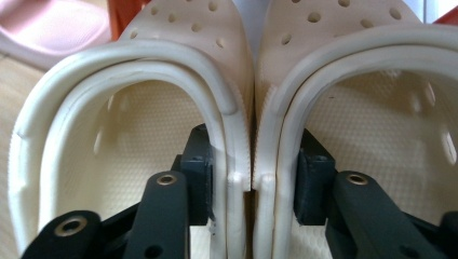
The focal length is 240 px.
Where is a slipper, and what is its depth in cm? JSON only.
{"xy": [123, 132], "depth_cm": 16.9}
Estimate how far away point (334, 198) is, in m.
0.068
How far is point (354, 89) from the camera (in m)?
0.152
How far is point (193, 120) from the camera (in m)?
0.176
